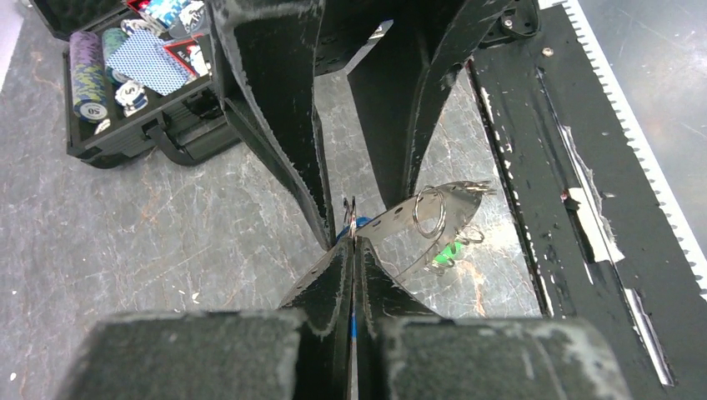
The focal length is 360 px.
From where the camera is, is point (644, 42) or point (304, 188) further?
point (644, 42)

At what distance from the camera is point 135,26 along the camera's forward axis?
0.452 metres

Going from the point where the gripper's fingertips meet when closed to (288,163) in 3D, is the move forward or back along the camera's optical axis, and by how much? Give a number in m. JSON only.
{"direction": "back", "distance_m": 0.028}

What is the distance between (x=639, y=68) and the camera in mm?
359

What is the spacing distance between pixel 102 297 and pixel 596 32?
618 mm

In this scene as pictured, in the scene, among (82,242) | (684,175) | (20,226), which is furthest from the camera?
(20,226)

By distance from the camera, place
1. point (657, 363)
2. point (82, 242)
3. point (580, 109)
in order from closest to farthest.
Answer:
point (657, 363) < point (580, 109) < point (82, 242)

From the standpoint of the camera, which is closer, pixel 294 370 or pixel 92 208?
pixel 294 370

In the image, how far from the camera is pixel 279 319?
0.034 meters

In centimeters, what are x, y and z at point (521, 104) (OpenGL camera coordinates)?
(16.9, 10.1, -37.4)

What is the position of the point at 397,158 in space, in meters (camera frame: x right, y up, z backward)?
(0.016, 0.018, -0.152)

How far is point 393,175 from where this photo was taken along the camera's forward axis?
0.160 meters

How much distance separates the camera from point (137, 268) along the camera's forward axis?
406 millimetres

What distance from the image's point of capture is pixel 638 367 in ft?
0.903

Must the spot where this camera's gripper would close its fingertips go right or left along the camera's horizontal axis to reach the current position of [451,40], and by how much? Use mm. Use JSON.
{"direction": "right", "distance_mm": 30}

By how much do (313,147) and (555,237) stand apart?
0.283 metres

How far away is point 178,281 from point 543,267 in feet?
1.204

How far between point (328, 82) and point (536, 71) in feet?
0.770

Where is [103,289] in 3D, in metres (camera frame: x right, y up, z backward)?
(-0.290, -0.100, -0.406)

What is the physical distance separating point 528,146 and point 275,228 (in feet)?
0.894

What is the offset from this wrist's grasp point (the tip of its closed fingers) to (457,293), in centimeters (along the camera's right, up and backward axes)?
(9.0, -6.5, -17.5)

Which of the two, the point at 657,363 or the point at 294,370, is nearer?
the point at 294,370

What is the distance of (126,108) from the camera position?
434 millimetres

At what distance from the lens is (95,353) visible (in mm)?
32

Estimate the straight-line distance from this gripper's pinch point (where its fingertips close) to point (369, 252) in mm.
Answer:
22

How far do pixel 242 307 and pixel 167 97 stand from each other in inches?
9.85

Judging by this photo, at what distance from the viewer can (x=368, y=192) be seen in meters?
0.378
